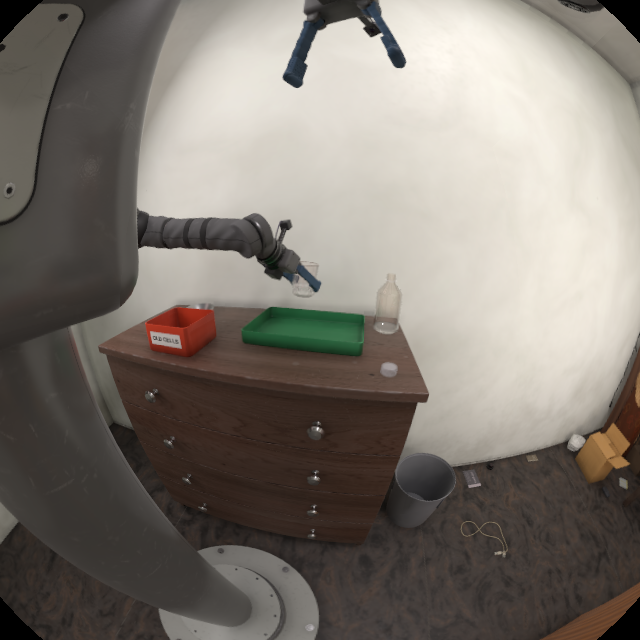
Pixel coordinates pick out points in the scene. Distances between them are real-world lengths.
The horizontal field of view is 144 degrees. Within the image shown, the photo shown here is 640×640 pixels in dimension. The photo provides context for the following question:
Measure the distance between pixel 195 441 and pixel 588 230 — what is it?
166.8 cm

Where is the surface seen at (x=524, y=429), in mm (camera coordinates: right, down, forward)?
(1098, 588, 969)

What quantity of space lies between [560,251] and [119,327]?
193.8 centimetres

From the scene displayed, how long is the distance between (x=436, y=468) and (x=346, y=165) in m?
1.16

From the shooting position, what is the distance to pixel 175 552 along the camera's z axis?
0.18 meters

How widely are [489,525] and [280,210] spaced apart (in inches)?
59.66

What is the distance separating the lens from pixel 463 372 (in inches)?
34.45

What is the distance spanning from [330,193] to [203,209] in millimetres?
426

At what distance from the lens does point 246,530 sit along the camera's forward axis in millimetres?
746

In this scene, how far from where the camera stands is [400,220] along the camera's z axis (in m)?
0.72

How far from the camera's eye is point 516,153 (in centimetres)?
58.2

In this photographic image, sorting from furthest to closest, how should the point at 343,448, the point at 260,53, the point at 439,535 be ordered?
the point at 439,535, the point at 260,53, the point at 343,448

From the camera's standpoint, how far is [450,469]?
781mm

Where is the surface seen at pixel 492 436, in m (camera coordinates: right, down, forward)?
(0.869, 0.587, 0.986)

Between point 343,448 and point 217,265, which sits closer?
point 343,448

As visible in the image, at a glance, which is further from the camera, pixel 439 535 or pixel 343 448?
pixel 439 535

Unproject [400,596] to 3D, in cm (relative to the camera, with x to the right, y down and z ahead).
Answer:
(27.9, 95.9, 47.3)

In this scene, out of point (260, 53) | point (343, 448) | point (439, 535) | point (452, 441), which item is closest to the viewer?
point (343, 448)

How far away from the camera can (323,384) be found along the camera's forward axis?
1.433 feet

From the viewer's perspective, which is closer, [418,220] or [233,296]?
[418,220]

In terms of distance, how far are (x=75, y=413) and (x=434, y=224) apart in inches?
34.75

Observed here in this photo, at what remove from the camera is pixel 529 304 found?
76.3 centimetres

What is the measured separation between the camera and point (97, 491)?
0.11m
